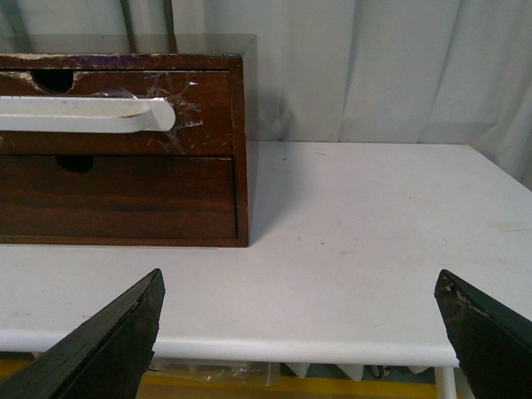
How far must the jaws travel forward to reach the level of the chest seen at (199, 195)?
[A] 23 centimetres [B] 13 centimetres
[A]

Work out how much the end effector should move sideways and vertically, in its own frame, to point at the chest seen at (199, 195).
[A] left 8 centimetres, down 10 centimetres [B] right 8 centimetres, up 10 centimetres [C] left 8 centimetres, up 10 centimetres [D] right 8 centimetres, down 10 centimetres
[A]

